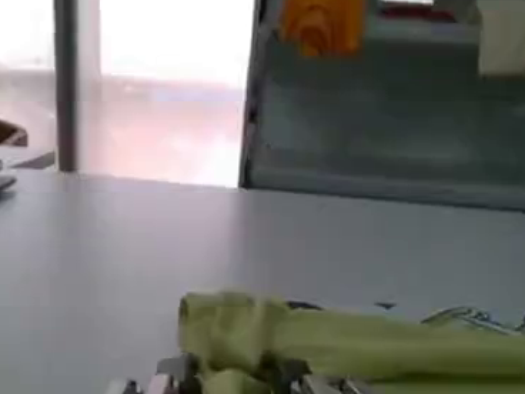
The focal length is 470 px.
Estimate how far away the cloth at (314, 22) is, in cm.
105.2
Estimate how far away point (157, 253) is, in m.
0.39
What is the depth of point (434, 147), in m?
1.48
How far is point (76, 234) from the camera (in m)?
0.41
